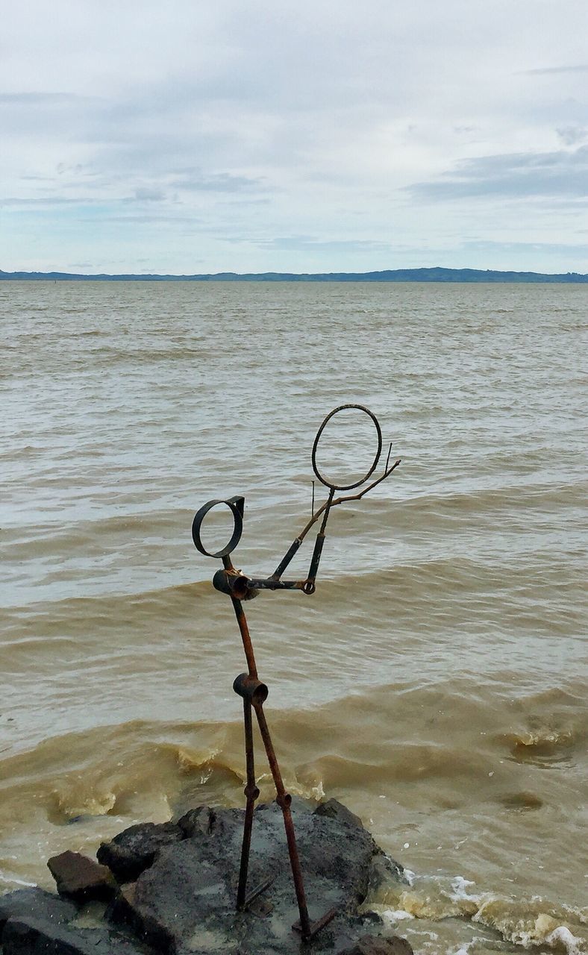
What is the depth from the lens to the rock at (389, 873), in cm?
327.7
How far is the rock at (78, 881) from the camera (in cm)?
300.4
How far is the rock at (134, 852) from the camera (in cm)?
310.4
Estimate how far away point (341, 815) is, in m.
3.475
